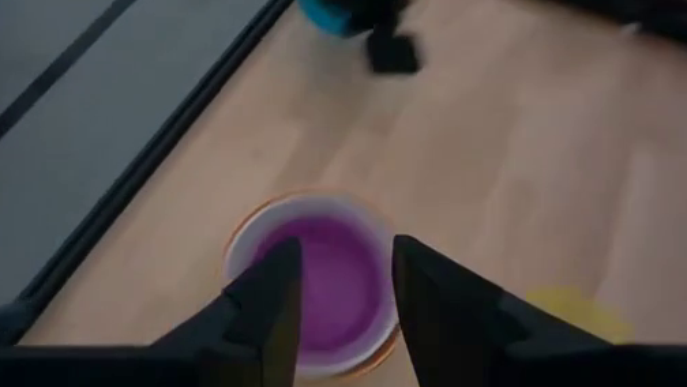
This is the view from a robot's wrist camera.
Camera-to-purple bowl range?
Answer:
41.7 centimetres
